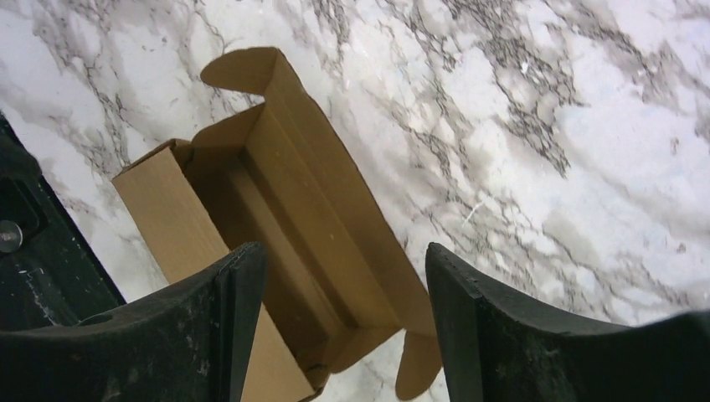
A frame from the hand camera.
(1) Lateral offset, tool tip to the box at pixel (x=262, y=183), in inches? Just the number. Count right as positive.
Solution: -2.9
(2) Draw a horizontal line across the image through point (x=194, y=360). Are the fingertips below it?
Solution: no
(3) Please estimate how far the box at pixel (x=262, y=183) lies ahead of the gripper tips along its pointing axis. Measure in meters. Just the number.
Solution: 0.126
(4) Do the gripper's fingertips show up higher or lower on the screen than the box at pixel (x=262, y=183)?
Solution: lower
